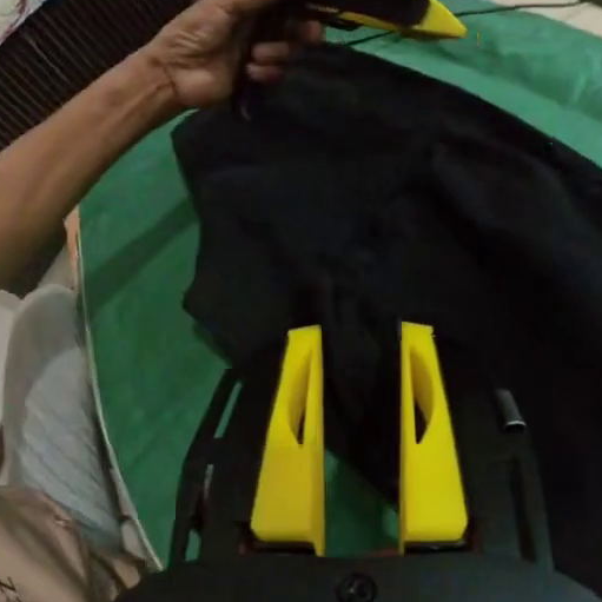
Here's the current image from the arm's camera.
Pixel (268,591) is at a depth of 0.041 m.
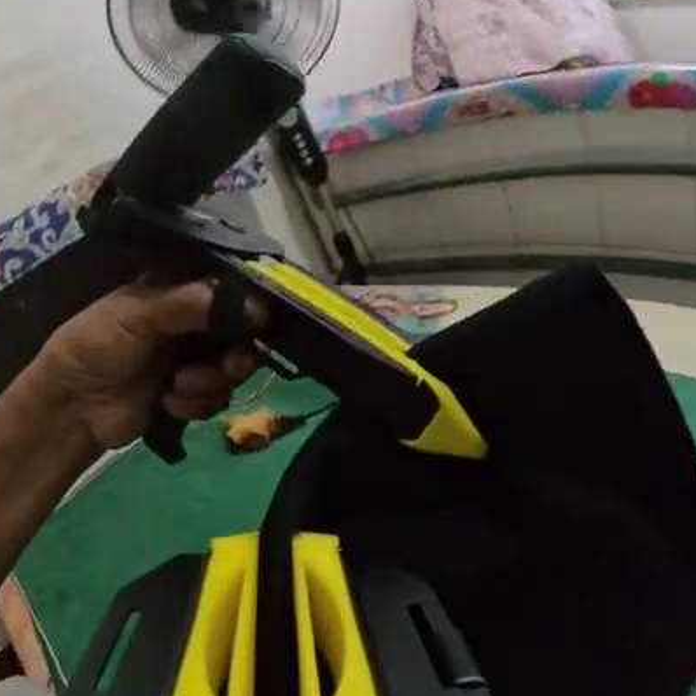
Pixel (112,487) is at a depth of 0.893 m.
